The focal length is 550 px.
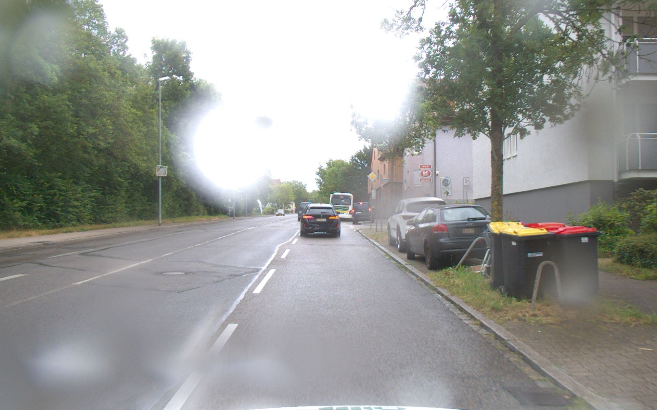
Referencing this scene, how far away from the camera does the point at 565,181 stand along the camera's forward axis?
18064 millimetres

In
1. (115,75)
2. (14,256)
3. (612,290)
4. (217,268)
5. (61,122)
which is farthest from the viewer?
(115,75)

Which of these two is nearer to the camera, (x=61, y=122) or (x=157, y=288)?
(x=157, y=288)

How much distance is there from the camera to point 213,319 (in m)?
6.98

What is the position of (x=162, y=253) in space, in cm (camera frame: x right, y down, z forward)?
(-473, 137, 1526)

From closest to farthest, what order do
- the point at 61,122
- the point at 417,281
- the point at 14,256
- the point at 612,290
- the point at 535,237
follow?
the point at 535,237 < the point at 612,290 < the point at 417,281 < the point at 14,256 < the point at 61,122

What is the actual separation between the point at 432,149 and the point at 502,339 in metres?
39.7

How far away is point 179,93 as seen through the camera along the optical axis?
5398 centimetres

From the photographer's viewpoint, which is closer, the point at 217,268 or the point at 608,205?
the point at 217,268

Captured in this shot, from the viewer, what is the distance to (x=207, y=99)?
57044 millimetres

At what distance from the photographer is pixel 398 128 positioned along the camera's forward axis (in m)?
23.8

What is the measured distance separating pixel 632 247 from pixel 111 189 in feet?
109

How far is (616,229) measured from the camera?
47.5 feet

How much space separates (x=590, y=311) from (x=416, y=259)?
24.5ft

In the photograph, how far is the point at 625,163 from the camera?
53.2 ft

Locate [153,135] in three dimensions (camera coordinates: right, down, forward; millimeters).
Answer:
(-13201, -4643, 40472)

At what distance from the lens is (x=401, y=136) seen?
945 inches

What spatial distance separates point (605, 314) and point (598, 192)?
10441 millimetres

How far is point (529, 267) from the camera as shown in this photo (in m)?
8.21

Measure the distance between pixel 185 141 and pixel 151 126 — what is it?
1386cm

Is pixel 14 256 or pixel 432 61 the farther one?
pixel 14 256

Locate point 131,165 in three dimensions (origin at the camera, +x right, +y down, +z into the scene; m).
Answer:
(-13.08, -2.23, 35.80)

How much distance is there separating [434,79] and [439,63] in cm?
40
